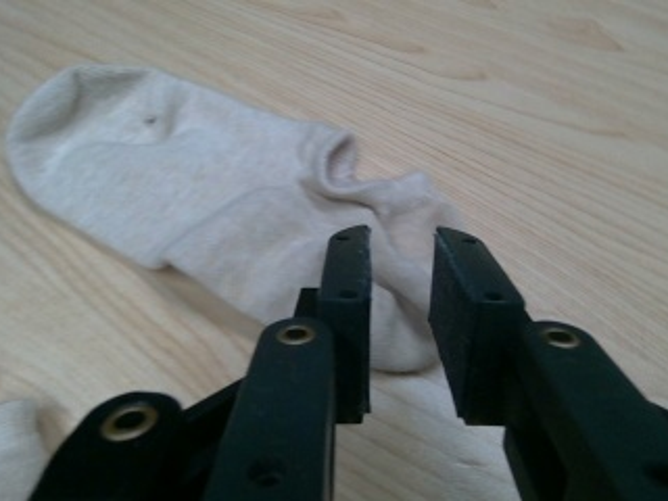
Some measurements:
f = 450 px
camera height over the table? It's 0.132 m up.
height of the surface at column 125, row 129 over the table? Its height is 0.000 m.
